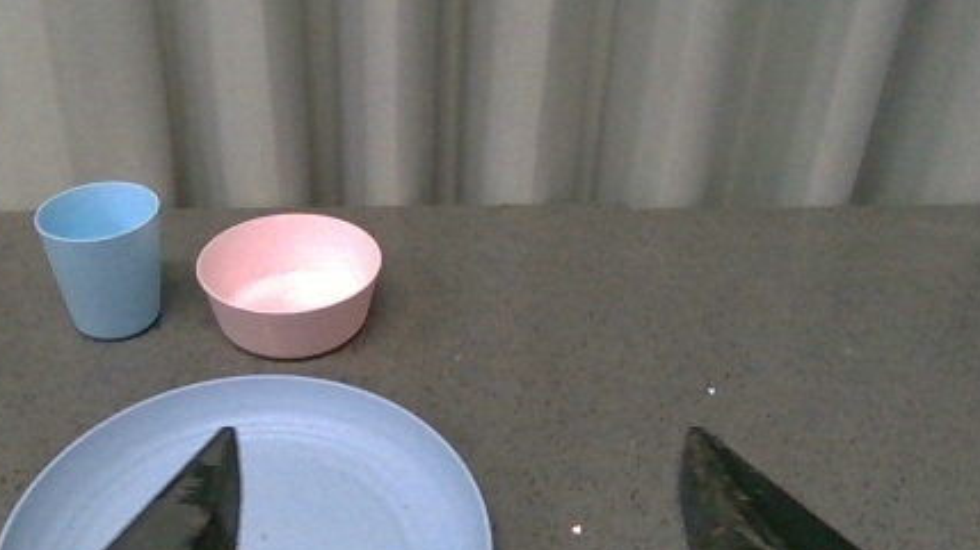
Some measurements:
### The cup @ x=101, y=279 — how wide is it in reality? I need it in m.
0.066 m

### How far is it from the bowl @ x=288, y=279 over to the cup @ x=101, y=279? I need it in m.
0.136 m

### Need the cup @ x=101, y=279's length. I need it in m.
0.105 m

